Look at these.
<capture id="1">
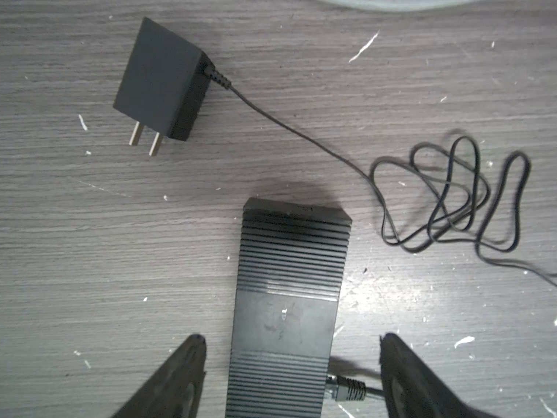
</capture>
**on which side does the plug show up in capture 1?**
Left

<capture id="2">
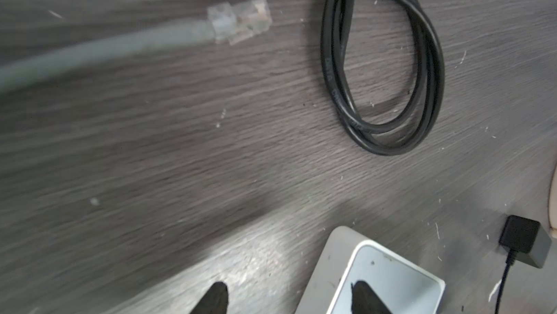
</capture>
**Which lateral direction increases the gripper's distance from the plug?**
Left

